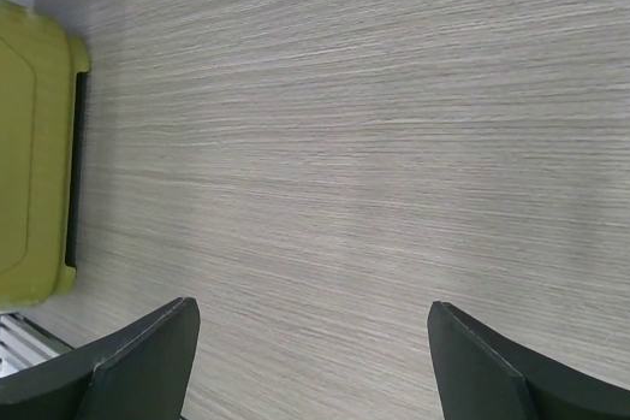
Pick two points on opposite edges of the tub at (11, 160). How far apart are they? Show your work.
Real size ~ 33.0 cm
Endpoints: (11, 1), (11, 308)
Apparent size = 308 - 1 = 307 px
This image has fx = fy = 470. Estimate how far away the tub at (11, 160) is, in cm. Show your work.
Distance = focal length * real size / apparent size = 470 * 33.0 / 307 = 50.5 cm
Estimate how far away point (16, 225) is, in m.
0.514
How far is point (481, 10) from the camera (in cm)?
27.0
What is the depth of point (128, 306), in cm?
51.0
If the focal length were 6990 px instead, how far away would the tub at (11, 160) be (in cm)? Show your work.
Distance = focal length * real size / apparent size = 6990 * 33.0 / 307 = 751.4 cm
